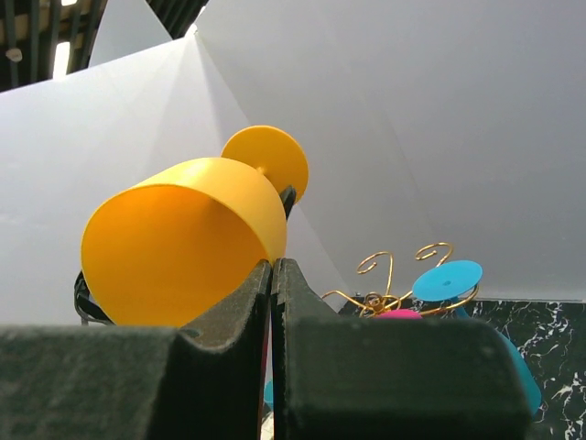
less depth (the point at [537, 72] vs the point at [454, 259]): The point at [537, 72]
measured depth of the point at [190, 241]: 16cm
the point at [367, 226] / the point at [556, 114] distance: 52cm
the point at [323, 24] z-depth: 78cm
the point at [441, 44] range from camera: 65cm
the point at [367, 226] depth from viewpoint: 102cm
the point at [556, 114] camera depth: 60cm
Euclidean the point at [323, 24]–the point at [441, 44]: 26cm
